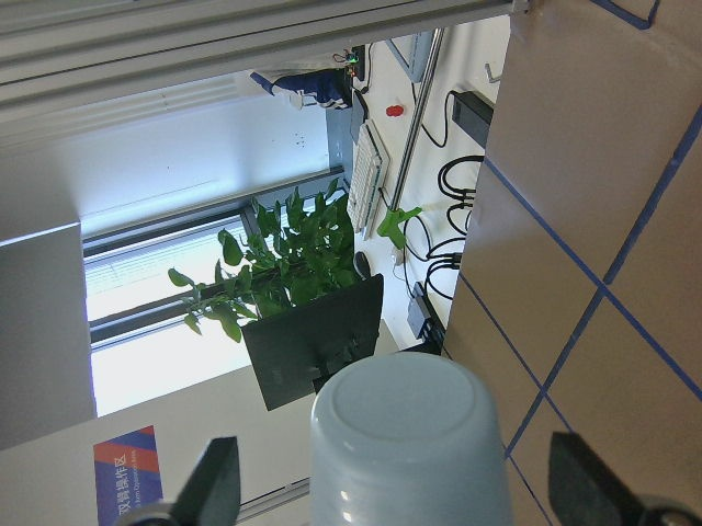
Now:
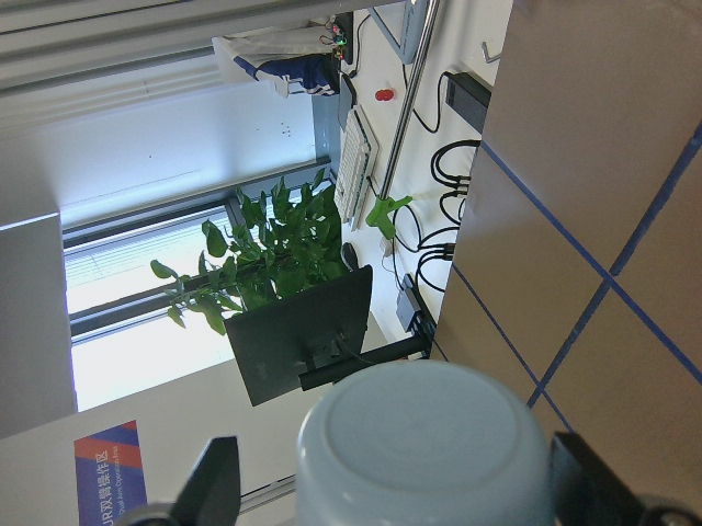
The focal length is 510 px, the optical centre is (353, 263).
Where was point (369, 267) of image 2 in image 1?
[380, 276]
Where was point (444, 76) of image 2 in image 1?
[451, 94]
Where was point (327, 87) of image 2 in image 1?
[340, 100]
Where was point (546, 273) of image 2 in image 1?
[546, 282]
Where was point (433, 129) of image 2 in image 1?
[441, 144]
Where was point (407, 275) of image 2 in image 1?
[417, 283]
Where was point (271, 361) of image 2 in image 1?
[286, 366]
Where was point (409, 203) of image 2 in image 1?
[419, 214]
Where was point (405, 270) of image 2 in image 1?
[415, 278]
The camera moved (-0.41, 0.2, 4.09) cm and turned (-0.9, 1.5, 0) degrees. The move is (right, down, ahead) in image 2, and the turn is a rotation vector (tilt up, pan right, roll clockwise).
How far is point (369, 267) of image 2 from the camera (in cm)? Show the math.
In image 1: (380, 276)
Lens distortion: small
With the camera's turn undone = (380, 276) rotated by (0.9, -1.5, 0) degrees = (367, 268)
Disparity in x = 367 - 369 = -2 px, too small to triangulate
Depth by eye ~ 105.0 cm
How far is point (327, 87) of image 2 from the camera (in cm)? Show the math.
In image 1: (340, 100)
Lens distortion: small
With the camera's turn undone = (340, 100) rotated by (0.9, -1.5, 0) degrees = (327, 91)
Disparity in y = 91 - 87 = 4 px, too small to triangulate
Depth by eye ~ 156.1 cm
